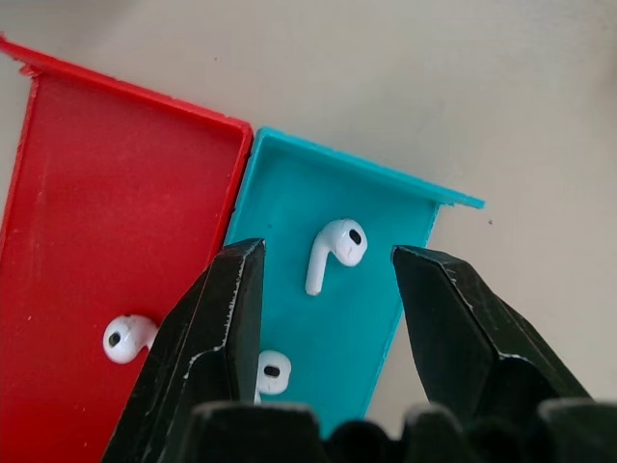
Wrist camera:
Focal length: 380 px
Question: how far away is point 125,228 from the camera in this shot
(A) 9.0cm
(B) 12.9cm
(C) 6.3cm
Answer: (B)

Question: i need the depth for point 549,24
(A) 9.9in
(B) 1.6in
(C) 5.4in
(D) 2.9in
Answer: (C)

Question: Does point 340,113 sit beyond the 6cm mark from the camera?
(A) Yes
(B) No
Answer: (A)

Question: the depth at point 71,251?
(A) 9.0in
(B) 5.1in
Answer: (B)

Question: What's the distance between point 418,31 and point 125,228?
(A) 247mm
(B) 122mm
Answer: (B)

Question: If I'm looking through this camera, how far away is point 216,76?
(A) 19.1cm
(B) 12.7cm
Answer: (B)

